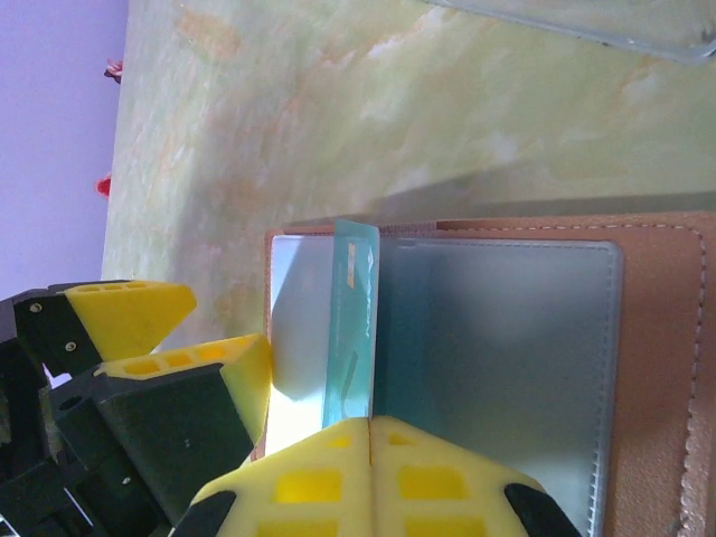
Query: Measure the straight-line distance from point (x=318, y=384) to point (x=443, y=392). I need it in m. A rough figure will do.
Result: 0.05 m.
Query: Depth of the open card holder located at (x=661, y=369) from the viewer? I need it in m. A rough figure will do.
Result: 0.08 m.
Query: Checking: how far is the open card holder located at (x=661, y=369) from point (x=501, y=209)? I need it in m. A rough figure will do.
Result: 0.05 m.
Query: From where this photo was taken, how far away is point (x=631, y=141)? I need it in m. A rough figure will do.
Result: 0.09 m.
